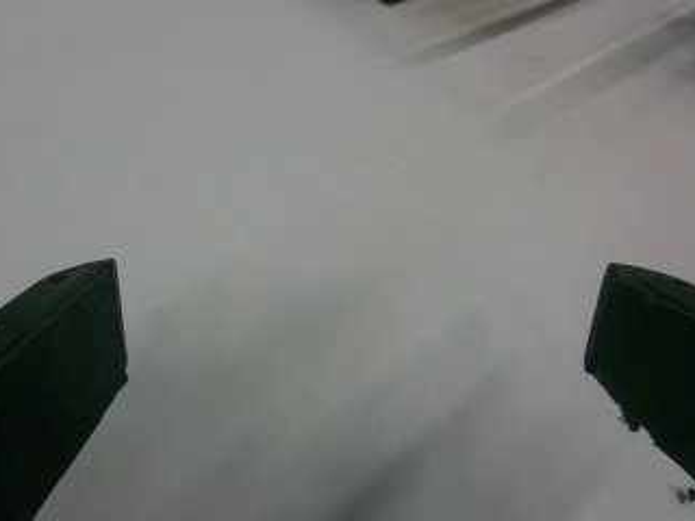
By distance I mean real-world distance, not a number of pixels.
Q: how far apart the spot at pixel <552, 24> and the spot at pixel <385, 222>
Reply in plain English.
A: Straight-line distance, the spot at pixel <552, 24> to the spot at pixel <385, 222>: 21.2 cm.
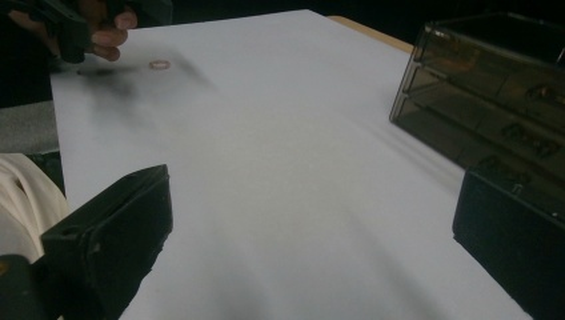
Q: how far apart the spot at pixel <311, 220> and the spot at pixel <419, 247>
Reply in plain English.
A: Straight-line distance, the spot at pixel <311, 220> to the spot at pixel <419, 247>: 7.7 cm.
